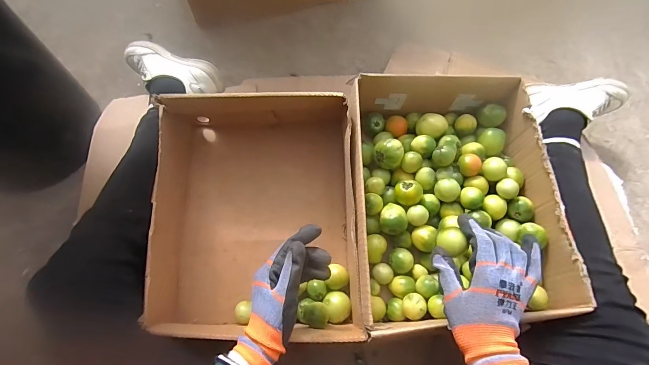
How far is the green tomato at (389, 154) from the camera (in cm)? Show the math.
Opposite edges: (390, 138), (390, 170)
True span ≈ 5.0 cm
Apparent span = 170 - 138 = 32 px
Focal length ≈ 350 px
Distance = focal length * true span / apparent span = 350 * 5.0 / 32 = 54.7 cm
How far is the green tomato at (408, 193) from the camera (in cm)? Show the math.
Opposite edges: (394, 193), (423, 193)
True span ≈ 4.3 cm
Apparent span = 423 - 394 = 29 px
Distance = focal length * true span / apparent span = 350 * 4.3 / 29 = 51.9 cm
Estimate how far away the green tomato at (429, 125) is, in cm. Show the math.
Opposite edges: (415, 126), (448, 126)
True span ≈ 5.4 cm
Apparent span = 448 - 415 = 33 px
Distance = focal length * true span / apparent span = 350 * 5.4 / 33 = 57.3 cm
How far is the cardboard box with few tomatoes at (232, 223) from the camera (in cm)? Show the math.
Opposite edges: (235, 93), (235, 339)
True span ≈ 36.1 cm
Apparent span = 339 - 93 = 246 px
Distance = focal length * true span / apparent span = 350 * 36.1 / 246 = 51.4 cm
